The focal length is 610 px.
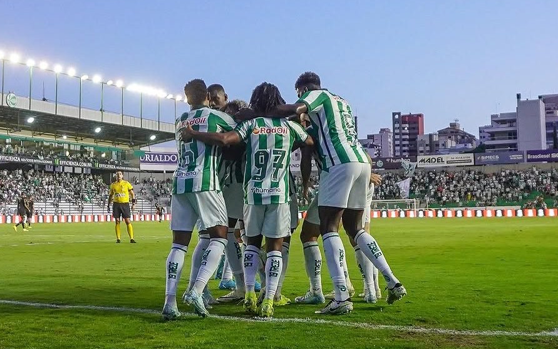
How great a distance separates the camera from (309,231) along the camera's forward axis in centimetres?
777

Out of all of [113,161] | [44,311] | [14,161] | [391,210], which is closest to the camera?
[44,311]

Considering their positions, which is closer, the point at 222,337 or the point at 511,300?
the point at 222,337

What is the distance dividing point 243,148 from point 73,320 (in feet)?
9.09

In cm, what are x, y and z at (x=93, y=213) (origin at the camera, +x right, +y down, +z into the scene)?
(-1797, 376, 5912)

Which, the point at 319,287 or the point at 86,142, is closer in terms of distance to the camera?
the point at 319,287

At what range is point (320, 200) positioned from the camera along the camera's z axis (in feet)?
23.2

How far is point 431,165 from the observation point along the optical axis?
241 feet

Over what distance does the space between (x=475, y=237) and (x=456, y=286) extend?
13.4 meters

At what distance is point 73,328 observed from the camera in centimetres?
594

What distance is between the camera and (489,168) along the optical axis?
71421 millimetres

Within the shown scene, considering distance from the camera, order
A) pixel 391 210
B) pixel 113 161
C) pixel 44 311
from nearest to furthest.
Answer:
pixel 44 311 < pixel 391 210 < pixel 113 161

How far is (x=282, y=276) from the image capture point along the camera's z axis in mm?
7433

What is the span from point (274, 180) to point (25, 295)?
385cm

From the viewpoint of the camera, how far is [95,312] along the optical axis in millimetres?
6743

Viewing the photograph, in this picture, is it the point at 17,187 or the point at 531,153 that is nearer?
the point at 17,187

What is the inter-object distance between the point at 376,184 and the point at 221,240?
8.38 feet

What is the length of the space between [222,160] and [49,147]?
6751cm

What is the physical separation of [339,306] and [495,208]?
175 feet

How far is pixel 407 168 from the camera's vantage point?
225ft

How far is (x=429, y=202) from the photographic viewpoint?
2477 inches

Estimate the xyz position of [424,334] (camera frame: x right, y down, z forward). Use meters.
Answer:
(1.31, 1.43, 5.48)

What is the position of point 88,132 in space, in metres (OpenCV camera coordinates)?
(-23.39, -5.16, 74.74)
